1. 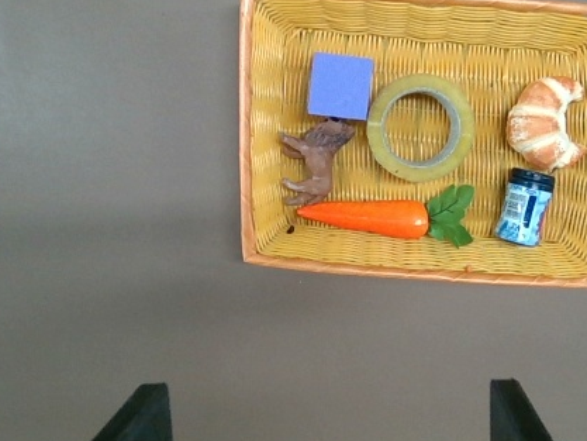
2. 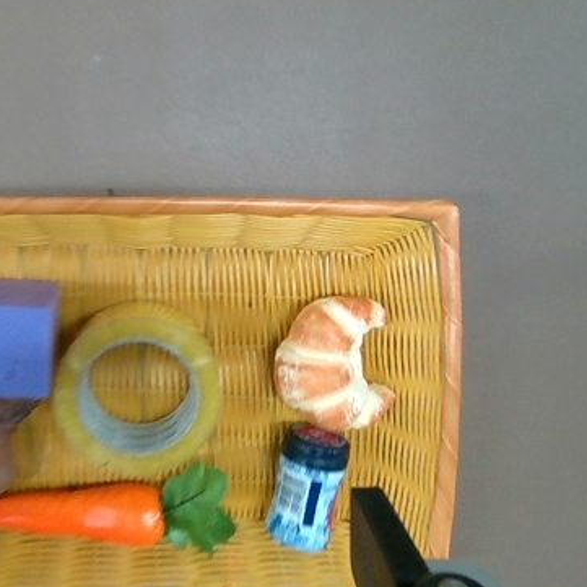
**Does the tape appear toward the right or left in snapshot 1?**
right

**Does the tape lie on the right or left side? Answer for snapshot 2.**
left

